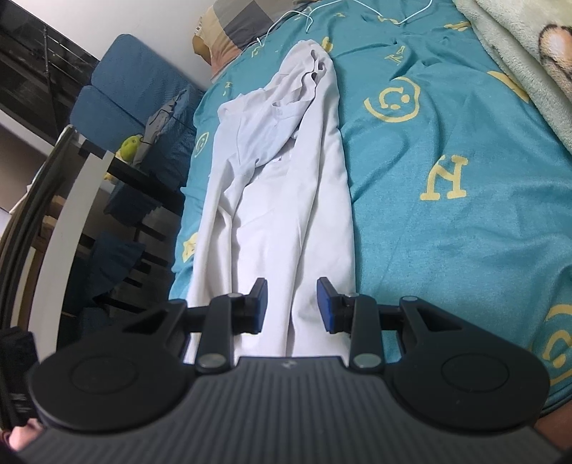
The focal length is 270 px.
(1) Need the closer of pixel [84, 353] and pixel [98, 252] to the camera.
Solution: pixel [84, 353]
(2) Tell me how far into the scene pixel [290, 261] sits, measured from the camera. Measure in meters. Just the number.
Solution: 0.246
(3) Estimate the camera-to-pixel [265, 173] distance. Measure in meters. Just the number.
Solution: 0.359
